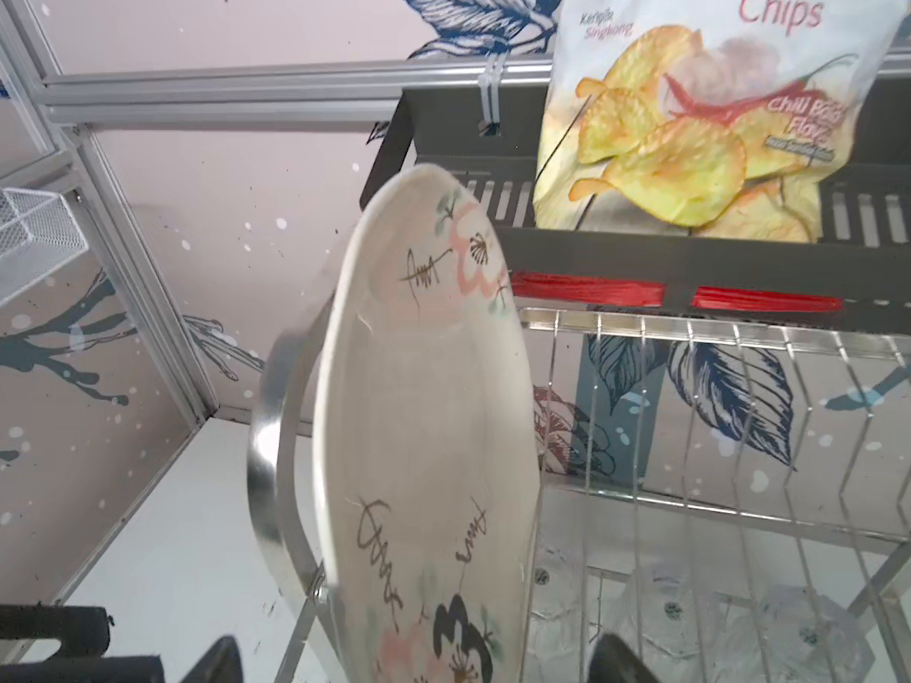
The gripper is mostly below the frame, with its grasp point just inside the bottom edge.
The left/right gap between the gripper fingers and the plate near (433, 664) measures 0.6 cm to the right.
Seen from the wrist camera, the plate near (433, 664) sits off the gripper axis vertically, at 6.9 cm down.
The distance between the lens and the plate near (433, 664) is 16.7 cm.
